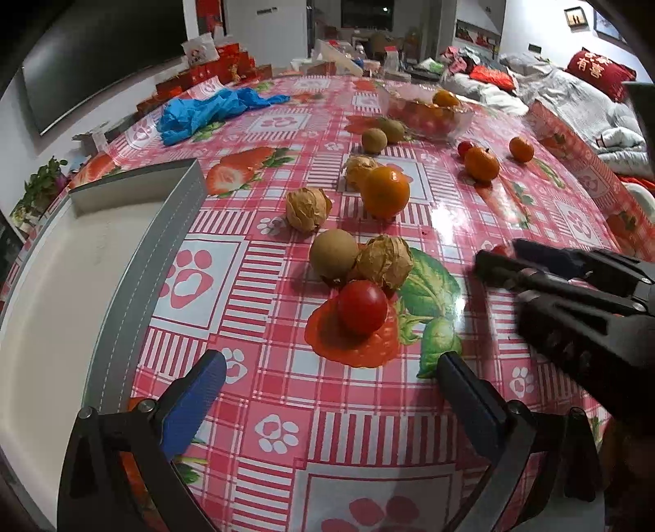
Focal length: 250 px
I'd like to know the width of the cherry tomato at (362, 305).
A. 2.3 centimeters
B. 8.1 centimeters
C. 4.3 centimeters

A. 2.3 centimeters

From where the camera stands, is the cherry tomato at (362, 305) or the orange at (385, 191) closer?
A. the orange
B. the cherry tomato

B. the cherry tomato

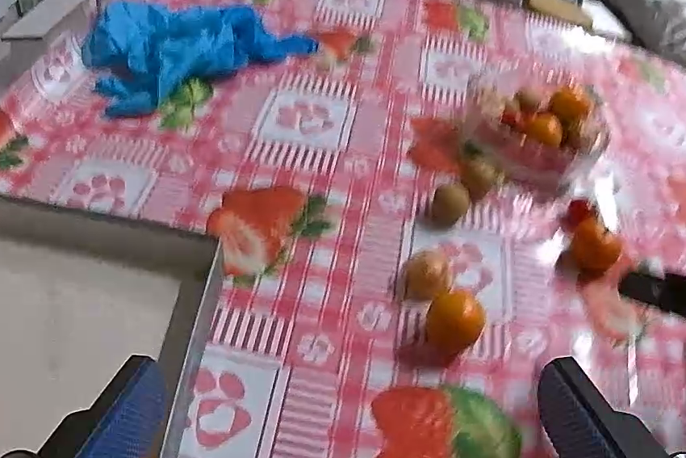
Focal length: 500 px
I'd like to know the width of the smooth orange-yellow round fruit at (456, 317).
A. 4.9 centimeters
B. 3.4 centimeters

B. 3.4 centimeters

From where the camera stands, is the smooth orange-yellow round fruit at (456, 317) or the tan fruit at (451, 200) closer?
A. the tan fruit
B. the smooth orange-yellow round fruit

B. the smooth orange-yellow round fruit

